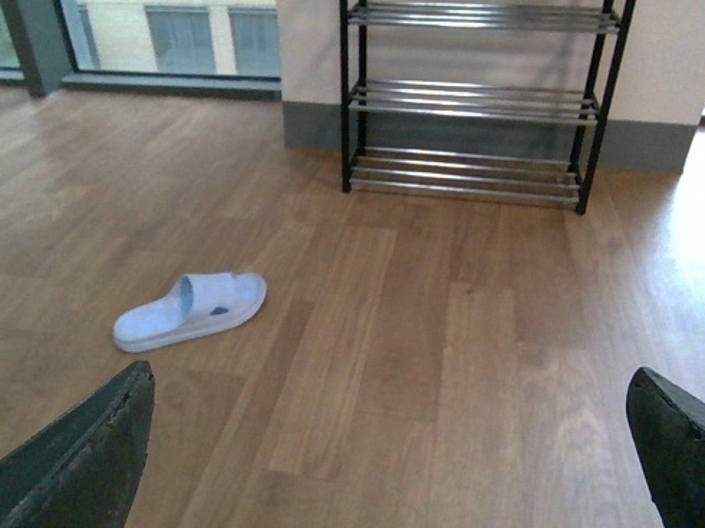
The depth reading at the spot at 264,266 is 984 mm.
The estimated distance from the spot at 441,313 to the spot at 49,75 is 1526 mm.
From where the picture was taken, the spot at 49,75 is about 1736 mm away.
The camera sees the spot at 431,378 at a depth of 772 mm.
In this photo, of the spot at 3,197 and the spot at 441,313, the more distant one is the spot at 3,197.
